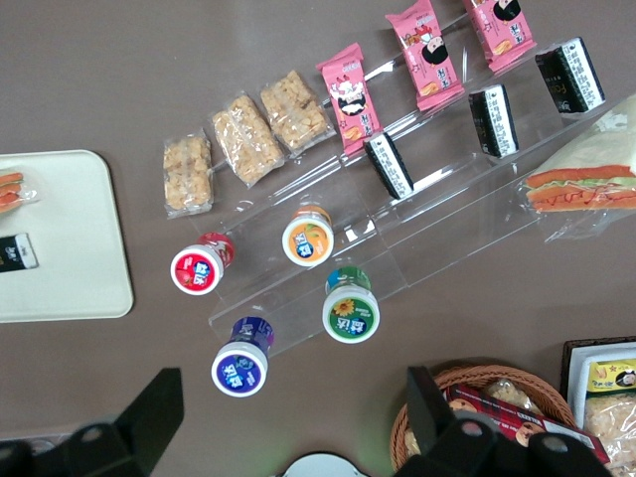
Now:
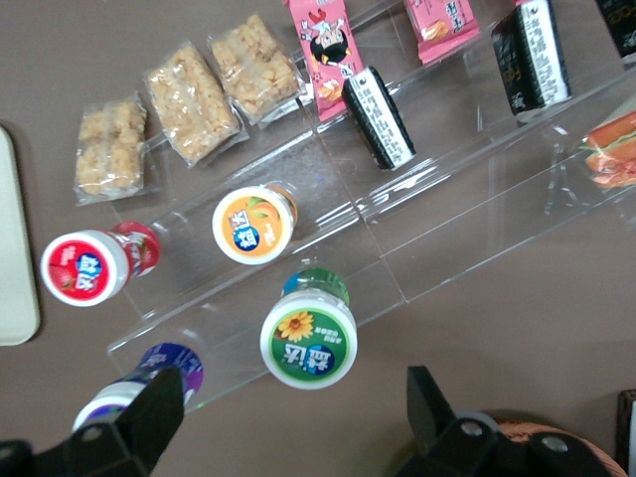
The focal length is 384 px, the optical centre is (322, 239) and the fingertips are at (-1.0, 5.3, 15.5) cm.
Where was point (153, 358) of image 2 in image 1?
[245, 326]
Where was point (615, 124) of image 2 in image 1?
[542, 175]
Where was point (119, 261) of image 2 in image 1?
[220, 266]
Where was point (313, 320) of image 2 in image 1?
[354, 304]
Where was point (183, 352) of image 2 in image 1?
[261, 322]
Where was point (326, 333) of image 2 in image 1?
[361, 311]
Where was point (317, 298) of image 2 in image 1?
[355, 291]
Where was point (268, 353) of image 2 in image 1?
[327, 323]
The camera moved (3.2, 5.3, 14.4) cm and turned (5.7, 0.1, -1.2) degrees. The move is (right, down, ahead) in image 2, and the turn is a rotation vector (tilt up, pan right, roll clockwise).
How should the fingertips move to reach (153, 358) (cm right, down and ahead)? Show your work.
In image 1: (245, 326)
Lens distortion: small
With the camera's turn undone = (245, 326) rotated by (-5.7, -0.1, 1.2) degrees = (240, 366)
Disparity in x = 240 − 153 = 87 px
Pixels from centre = 240 − 322 = -82 px
Depth = (focal length × move right − pixels from centre × move ahead) ÷ disparity = (384 × 3.2 − (-82) × 14.4) ÷ 87 = (1228.8 − (-1180.8)) ÷ 87 = 2409.6 ÷ 87 = 27.7 cm
Right of the camera ≈ -12.3 cm
Down from the camera ≈ 8.7 cm
Offset = (right, down, depth) − fingertips = (-12.3, 8.7, 27.7) − (-1.0, 5.3, 15.5) = (-11.3, 3.4, 12.2) cm
Between the fingers? no
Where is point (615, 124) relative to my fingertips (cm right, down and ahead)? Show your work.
In image 1: (542, 175)
Lens distortion: small
With the camera's turn undone = (542, 175) rotated by (-5.7, -0.1, 1.2) degrees = (540, 218)
Disparity in y = 218 − 124 = 94 px
Pixels from centre = 218 − 239 = -21 px
Depth = (focal length × move down − pixels from centre × move ahead) ÷ disparity = (384 × 5.3 − (-21) × 14.4) ÷ 94 = (2035.2 − (-302.4)) ÷ 94 = 2337.6 ÷ 94 = 24.9 cm
Right of the camera ≈ 19.3 cm
Down from the camera ≈ -7.5 cm
Offset = (right, down, depth) − fingertips = (19.3, -7.5, 24.9) − (-1.0, 5.3, 15.5) = (20.3, -12.8, 9.4) cm
Between the fingers? no
